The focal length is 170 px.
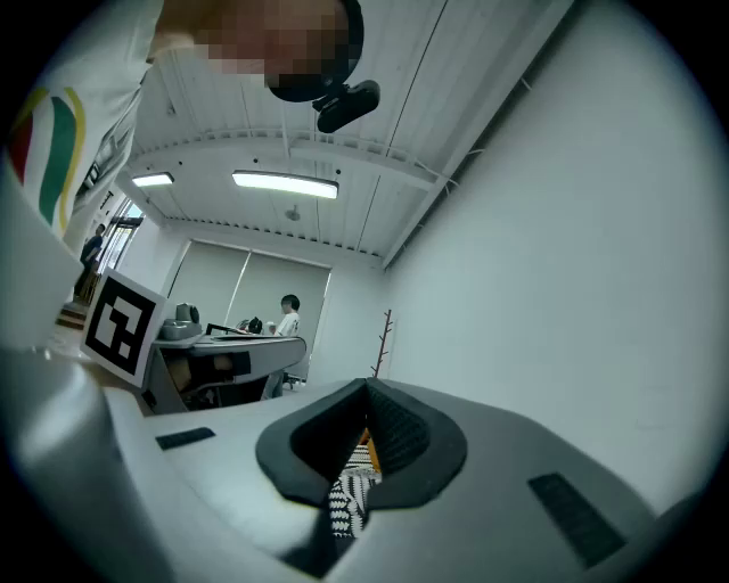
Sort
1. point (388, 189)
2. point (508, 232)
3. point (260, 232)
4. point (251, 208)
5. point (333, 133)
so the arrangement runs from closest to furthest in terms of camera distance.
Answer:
point (508, 232) → point (333, 133) → point (388, 189) → point (251, 208) → point (260, 232)

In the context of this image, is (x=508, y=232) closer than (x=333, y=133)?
Yes

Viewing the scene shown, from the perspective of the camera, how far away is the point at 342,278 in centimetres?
312.9

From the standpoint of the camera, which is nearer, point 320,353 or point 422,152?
point 422,152

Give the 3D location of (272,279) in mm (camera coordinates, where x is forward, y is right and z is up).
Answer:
(3067, -1784, 233)

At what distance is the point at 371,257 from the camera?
3.32m

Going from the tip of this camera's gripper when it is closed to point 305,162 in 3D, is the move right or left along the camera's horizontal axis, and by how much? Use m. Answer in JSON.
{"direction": "left", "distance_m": 0.665}

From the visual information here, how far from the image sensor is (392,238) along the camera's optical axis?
105.46 inches

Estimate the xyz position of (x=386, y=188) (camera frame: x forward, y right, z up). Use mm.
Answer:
(1820, 245, 1204)

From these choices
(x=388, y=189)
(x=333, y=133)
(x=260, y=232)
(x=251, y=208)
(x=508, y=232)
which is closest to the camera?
(x=508, y=232)

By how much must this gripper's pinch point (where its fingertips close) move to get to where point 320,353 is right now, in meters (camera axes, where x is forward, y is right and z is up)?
(2.567, -0.729, -0.961)

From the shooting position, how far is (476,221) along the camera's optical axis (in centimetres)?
106.6

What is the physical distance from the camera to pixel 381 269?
10.855ft

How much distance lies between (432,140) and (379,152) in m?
0.51

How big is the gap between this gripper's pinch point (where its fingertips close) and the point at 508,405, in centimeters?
90.3

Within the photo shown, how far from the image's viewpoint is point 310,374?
2.56m

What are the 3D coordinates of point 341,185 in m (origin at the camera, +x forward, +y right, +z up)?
(1.875, -0.296, 1.291)

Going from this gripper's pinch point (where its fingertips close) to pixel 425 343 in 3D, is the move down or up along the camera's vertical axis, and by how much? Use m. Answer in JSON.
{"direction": "down", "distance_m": 0.405}

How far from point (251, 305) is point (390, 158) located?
10.476 ft

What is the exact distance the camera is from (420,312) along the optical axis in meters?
1.69

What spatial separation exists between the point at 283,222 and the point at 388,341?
263.8 cm

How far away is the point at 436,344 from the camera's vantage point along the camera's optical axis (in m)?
1.28

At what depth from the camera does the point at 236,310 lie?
9.182 ft

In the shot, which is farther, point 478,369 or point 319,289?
point 319,289

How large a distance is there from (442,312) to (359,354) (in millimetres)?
1845

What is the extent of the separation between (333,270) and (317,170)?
69.23 inches

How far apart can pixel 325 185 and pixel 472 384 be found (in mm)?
1978
